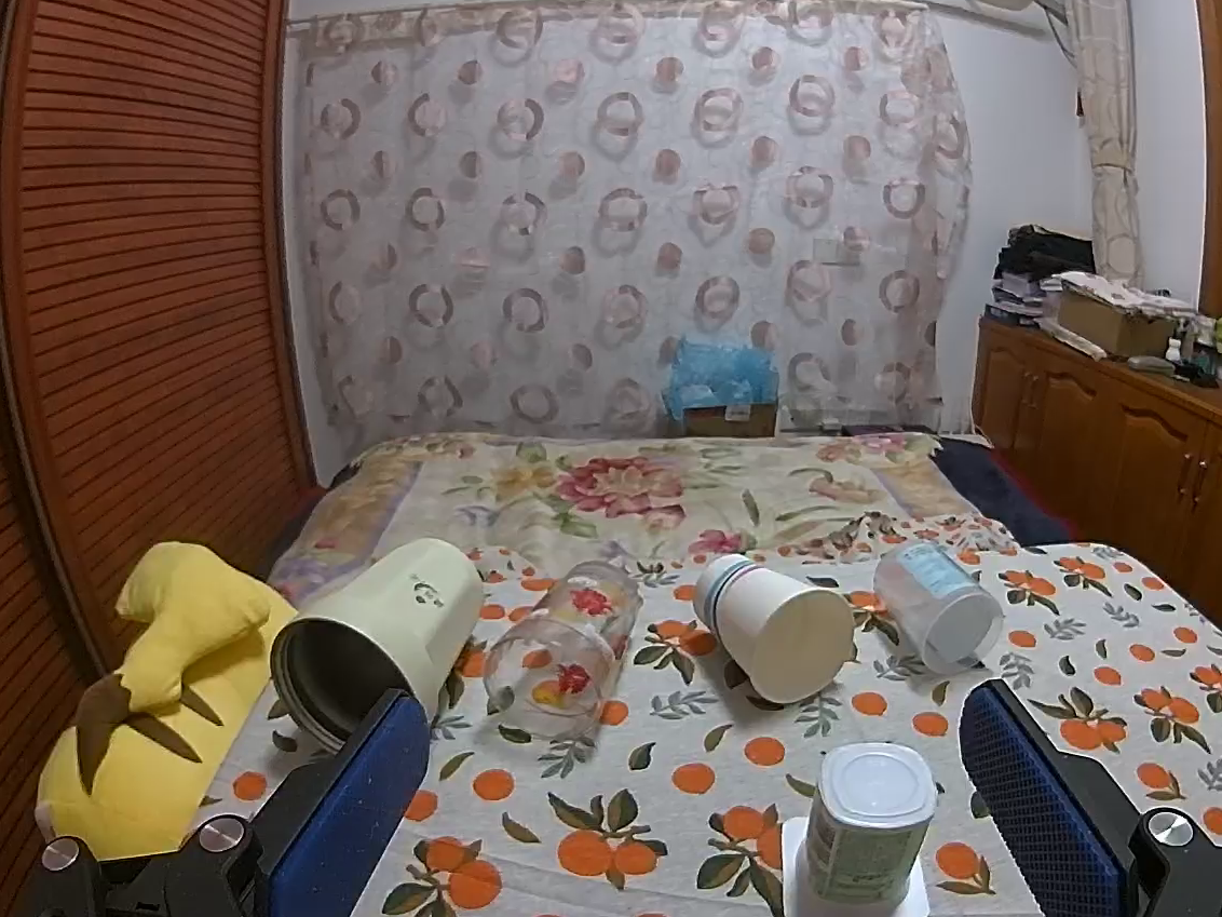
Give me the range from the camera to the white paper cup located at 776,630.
34.5cm

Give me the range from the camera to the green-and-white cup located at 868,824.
21.5cm

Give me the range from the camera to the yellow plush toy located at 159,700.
40.6cm

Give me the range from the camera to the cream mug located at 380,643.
28.1cm

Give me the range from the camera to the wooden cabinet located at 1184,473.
130.9cm

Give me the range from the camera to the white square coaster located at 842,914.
23.6cm

